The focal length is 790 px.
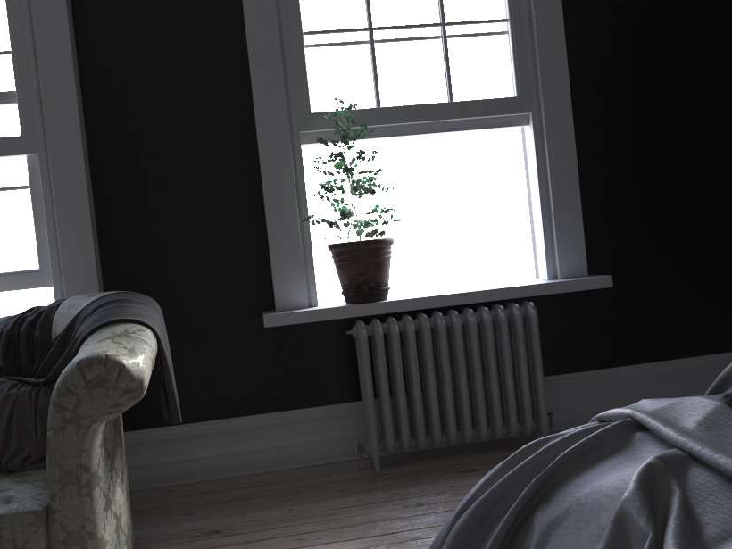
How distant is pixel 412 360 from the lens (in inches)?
168

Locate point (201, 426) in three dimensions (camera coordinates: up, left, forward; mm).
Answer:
(-860, 934, 4496)

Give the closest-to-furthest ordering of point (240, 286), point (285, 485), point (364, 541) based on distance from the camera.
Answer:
point (364, 541) → point (285, 485) → point (240, 286)

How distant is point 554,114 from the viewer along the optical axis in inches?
182

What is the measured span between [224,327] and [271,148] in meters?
1.05

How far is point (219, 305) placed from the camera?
4.51m

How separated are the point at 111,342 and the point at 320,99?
209 centimetres

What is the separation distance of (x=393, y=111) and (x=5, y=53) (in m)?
2.12

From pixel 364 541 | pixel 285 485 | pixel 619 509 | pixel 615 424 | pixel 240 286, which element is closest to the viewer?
pixel 619 509

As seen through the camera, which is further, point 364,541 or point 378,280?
point 378,280

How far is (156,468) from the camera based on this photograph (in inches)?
175

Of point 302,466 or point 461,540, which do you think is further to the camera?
point 302,466

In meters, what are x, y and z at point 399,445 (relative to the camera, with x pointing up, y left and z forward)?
(-0.94, -0.18, 4.36)

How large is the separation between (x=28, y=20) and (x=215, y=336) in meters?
1.98

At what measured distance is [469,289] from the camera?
4.56 m

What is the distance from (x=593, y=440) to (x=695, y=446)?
0.30m

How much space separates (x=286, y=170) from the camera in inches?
173

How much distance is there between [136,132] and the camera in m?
4.42

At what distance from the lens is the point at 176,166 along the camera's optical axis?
446cm

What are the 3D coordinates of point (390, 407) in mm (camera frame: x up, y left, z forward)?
(-717, -132, 4274)

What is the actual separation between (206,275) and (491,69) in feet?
6.68

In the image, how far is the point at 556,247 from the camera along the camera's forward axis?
183 inches
